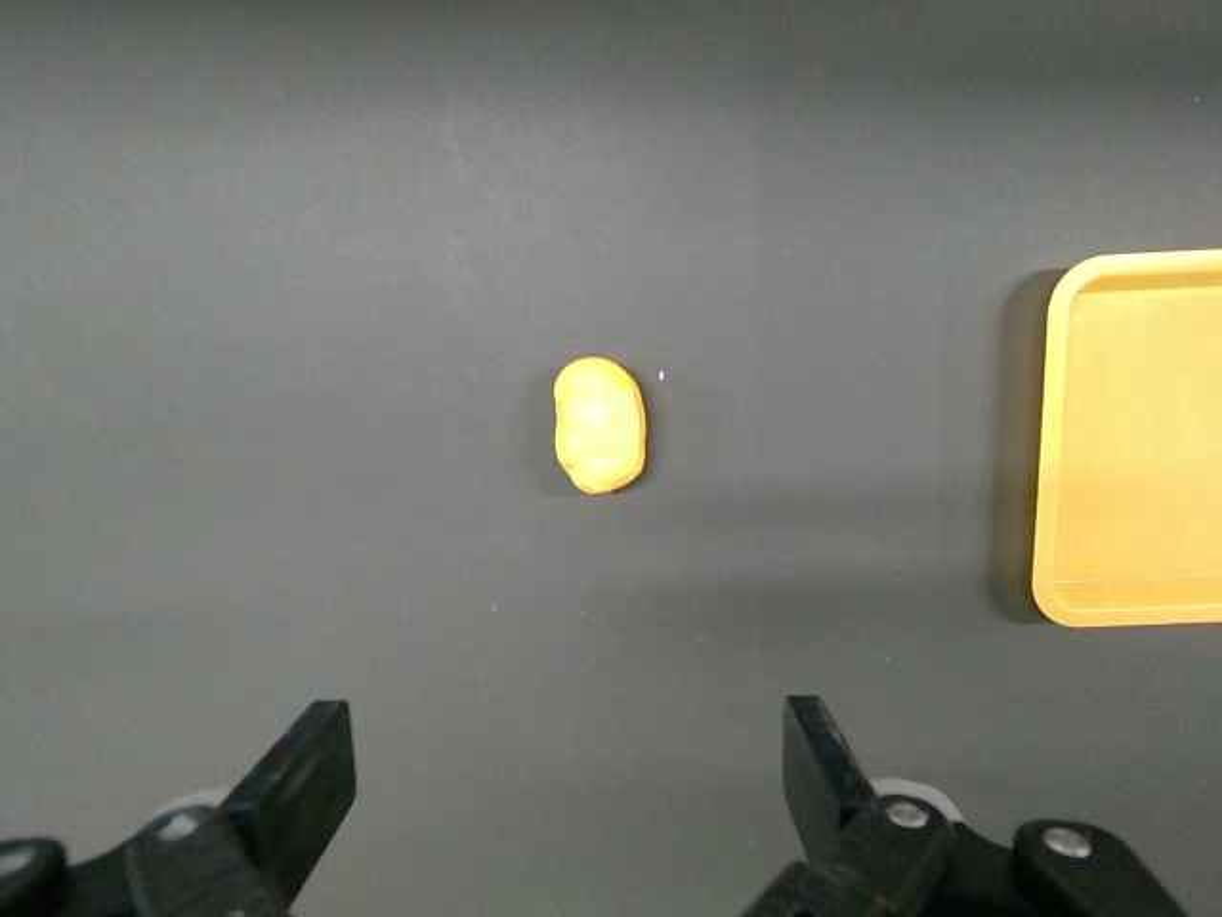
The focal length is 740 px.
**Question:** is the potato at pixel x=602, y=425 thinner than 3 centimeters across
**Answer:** Nope.

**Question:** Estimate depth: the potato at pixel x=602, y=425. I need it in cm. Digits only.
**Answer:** 49.6

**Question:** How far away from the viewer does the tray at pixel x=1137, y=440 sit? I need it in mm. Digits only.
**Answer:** 535

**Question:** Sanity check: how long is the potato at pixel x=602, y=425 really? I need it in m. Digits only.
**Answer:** 0.094

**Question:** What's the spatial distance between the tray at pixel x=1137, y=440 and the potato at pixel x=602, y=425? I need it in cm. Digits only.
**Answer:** 39.1

